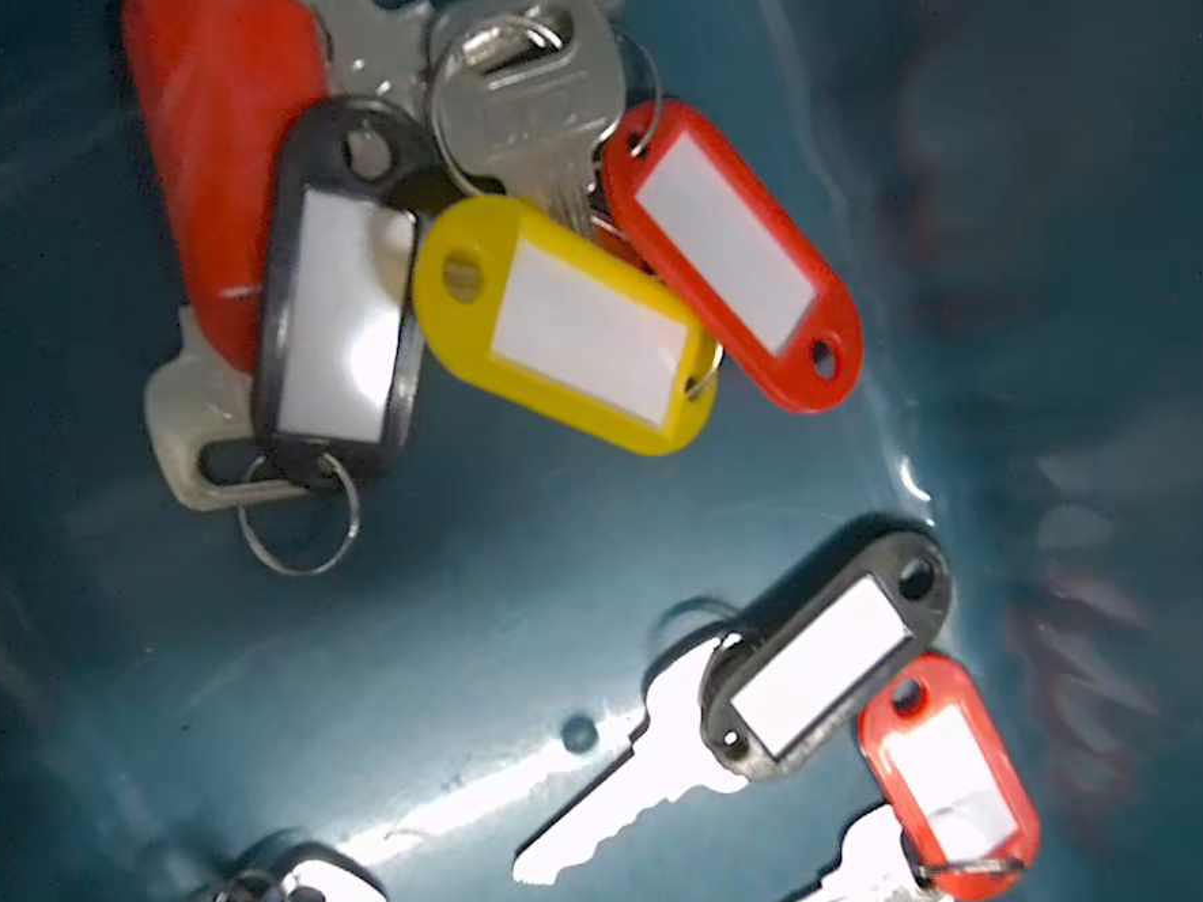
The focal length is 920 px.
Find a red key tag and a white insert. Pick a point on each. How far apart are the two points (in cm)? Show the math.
Red key tag: at (696, 213), depth ~ 12.4 cm
White insert: at (587, 337), depth ~ 12.1 cm
Offset across the image ~ 2.2 cm
Depth offset = 12.4 - 12.1 = 0.3 cm
Distance = sqrt(offset across the image**2 + depth offset**2) = sqrt(2.2**2 + 0.3**2) = 2.2 cm
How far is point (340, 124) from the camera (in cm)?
11.2
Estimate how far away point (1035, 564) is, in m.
0.133
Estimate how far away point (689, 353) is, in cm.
12.7
